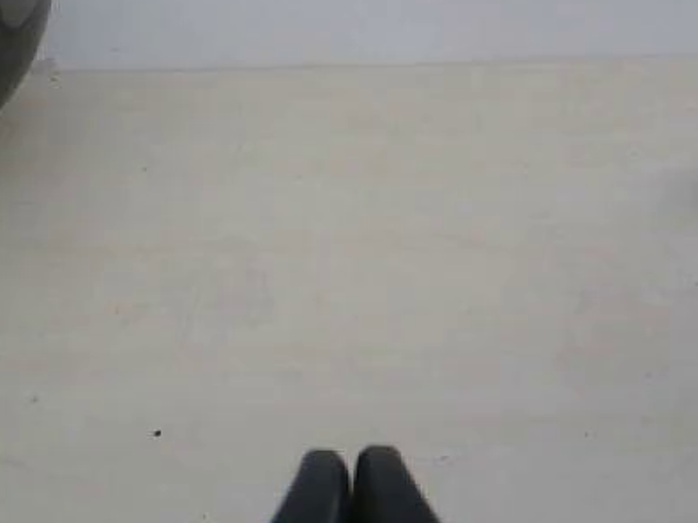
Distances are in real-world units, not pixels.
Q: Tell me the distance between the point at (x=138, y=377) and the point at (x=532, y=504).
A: 7.1 inches
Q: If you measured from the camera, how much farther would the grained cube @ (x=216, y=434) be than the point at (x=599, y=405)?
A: Not in the image
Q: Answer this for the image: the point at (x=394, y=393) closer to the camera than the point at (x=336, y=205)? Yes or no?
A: Yes
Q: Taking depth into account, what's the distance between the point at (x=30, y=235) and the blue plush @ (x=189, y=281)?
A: Not in frame
